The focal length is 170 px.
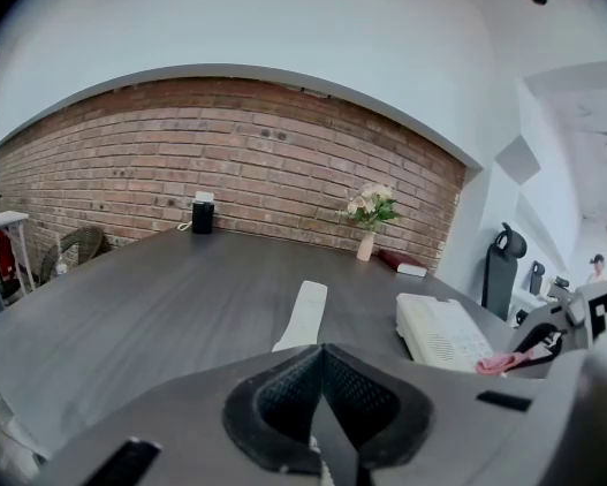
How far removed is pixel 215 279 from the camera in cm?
33.8

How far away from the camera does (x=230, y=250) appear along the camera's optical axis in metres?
0.520

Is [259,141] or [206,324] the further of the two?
[259,141]

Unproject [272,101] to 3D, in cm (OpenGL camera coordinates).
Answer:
(-14.4, 61.1, -64.3)

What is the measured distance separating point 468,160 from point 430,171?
0.813 feet

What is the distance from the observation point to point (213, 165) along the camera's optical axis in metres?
0.689

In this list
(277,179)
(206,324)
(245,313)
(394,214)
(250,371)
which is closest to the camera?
(250,371)

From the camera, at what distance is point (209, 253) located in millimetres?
457

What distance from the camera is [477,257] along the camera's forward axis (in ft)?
2.291

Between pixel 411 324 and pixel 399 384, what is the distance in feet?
0.696

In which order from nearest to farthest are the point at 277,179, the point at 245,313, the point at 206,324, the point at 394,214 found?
the point at 206,324, the point at 245,313, the point at 394,214, the point at 277,179

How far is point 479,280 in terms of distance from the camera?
72.8 cm

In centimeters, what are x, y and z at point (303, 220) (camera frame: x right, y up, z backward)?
(0.0, 10.2, -78.1)

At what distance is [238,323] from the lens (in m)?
0.232

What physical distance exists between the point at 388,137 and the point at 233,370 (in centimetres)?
97.0

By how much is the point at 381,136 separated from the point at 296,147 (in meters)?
0.409

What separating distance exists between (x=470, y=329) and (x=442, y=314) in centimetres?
6.2

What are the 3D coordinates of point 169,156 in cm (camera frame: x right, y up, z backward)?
(-60.9, 40.1, -65.4)

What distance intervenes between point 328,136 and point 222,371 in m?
0.840

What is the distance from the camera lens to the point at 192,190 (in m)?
0.703

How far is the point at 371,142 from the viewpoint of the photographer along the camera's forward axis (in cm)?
71.7

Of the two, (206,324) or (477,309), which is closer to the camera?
(206,324)

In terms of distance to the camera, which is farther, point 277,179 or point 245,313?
point 277,179
